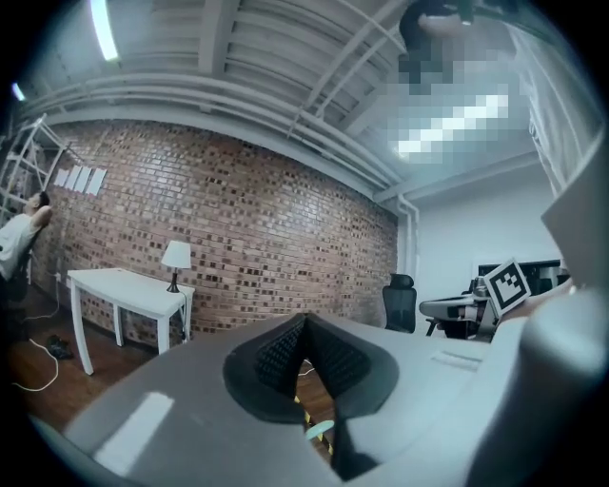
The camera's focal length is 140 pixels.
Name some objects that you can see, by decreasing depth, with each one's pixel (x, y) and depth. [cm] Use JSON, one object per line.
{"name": "black office chair", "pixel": [400, 297], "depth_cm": 140.7}
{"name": "white table lamp", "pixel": [177, 255], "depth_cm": 78.6}

